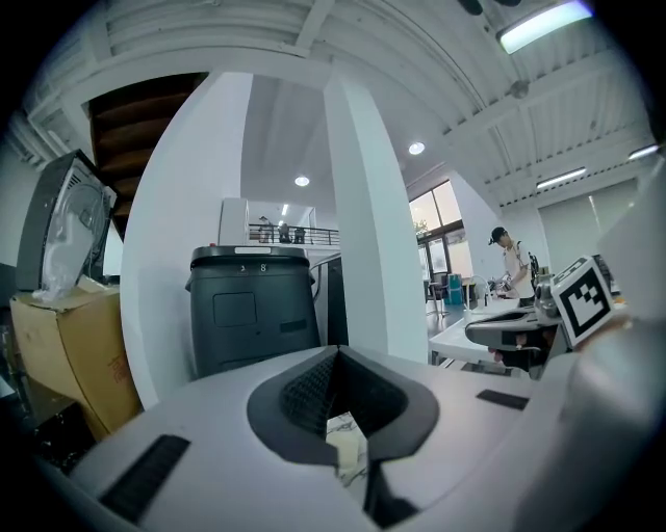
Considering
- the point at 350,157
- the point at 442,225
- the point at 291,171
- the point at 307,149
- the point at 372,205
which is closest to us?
the point at 372,205

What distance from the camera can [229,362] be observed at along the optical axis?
471 mm

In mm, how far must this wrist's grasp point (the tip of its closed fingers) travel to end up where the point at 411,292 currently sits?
460

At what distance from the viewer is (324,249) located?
6.11 meters

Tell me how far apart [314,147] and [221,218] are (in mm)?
3713

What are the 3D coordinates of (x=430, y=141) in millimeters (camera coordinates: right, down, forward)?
(1139, -1514, 1410)

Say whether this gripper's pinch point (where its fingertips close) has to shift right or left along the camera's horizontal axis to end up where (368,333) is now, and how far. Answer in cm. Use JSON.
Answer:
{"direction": "right", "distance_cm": 10.5}

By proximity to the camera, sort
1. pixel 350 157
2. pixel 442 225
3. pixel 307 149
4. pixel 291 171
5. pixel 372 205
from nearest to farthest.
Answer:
pixel 372 205 → pixel 350 157 → pixel 307 149 → pixel 291 171 → pixel 442 225

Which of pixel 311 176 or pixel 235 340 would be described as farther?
pixel 311 176

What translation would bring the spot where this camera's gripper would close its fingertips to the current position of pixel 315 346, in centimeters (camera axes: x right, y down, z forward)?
(-9.6, 30.8, 56.1)

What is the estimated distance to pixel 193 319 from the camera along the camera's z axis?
46.9 cm

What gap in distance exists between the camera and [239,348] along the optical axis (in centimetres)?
50.0

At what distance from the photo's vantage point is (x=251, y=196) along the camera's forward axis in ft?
16.44

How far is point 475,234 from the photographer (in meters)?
3.77

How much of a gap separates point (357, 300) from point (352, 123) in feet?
2.44

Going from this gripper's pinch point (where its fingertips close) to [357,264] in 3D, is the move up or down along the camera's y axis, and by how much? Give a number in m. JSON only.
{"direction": "up", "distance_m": 0.065}

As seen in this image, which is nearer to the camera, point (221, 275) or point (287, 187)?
point (221, 275)

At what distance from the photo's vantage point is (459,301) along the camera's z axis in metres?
3.52

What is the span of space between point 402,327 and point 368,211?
38.7 cm

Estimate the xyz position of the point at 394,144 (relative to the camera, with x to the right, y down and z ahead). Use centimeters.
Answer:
(170.7, -352.4, 366.1)

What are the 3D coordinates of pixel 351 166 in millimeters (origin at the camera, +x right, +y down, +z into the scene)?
(64, -405, 564)

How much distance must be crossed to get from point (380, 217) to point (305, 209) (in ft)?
19.46

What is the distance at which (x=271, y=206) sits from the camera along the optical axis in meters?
5.22

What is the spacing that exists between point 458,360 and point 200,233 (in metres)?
1.74

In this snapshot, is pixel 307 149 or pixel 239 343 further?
pixel 307 149

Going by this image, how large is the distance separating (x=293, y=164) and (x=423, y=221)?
504.1 cm

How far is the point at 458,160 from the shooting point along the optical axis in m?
1.60
